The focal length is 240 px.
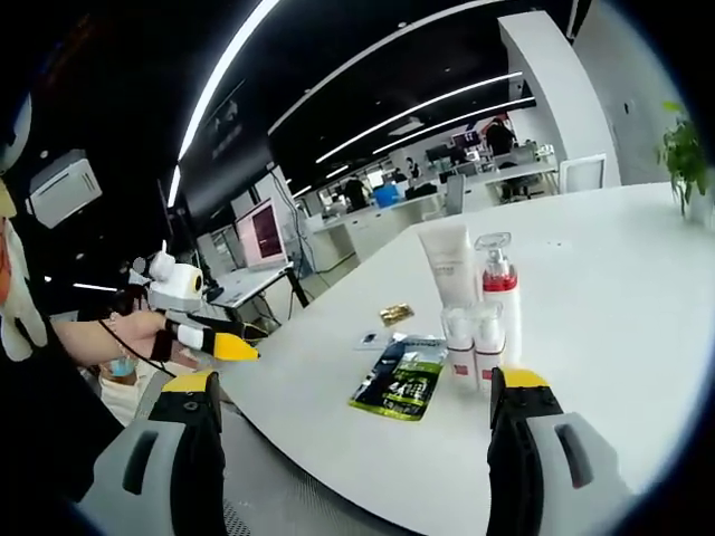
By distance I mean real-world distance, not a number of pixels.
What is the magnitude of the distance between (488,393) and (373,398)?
0.511 ft

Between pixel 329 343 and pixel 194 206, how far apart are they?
875mm

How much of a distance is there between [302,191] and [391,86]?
3.190m

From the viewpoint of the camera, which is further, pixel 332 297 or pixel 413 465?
pixel 332 297

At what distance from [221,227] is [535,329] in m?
6.025

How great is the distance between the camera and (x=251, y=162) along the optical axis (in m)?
0.629

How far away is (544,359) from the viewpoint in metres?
0.209

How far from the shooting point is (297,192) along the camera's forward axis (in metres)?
5.353

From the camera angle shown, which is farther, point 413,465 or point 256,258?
point 256,258

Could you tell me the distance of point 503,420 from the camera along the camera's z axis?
6.4cm

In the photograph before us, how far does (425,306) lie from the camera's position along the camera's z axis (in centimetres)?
46.9

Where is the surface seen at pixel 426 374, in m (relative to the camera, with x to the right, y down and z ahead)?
(0.099, 0.145, 0.291)

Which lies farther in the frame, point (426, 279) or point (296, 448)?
point (426, 279)

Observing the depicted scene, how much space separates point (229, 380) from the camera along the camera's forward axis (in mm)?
472

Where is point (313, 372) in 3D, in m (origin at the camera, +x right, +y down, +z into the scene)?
(-0.075, 0.191, 0.405)

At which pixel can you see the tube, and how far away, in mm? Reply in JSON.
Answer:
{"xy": [447, 266], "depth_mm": 241}

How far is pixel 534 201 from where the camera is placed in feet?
2.557

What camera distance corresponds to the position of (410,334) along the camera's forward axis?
40.4 centimetres
